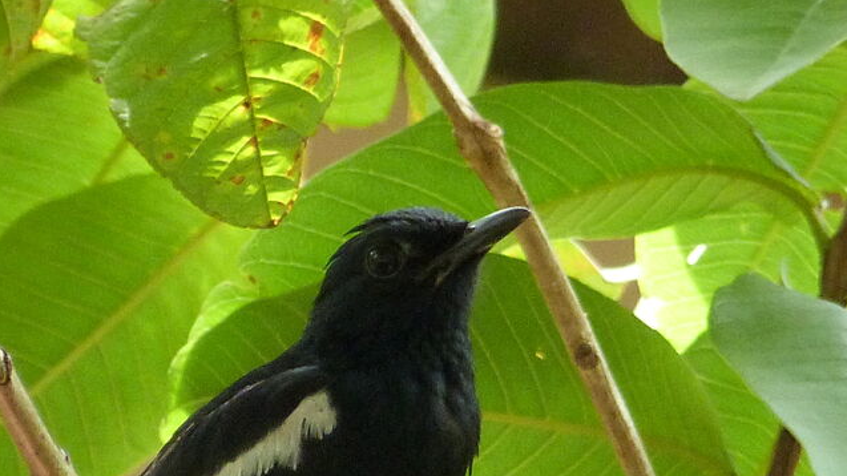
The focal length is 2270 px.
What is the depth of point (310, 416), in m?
0.484
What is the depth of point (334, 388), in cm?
49.2
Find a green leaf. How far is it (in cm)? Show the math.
Location: (556, 164)
Endpoints: (250, 245), (761, 144)
Span in the image = sqrt((761 - 250)**2 + (245 - 144)**2) = 521 px
True span ~ 10.2 cm
Distance = focal length * true span / span in the image = 2270 * 10.2 / 521 = 44.4 cm
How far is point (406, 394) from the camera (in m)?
0.490
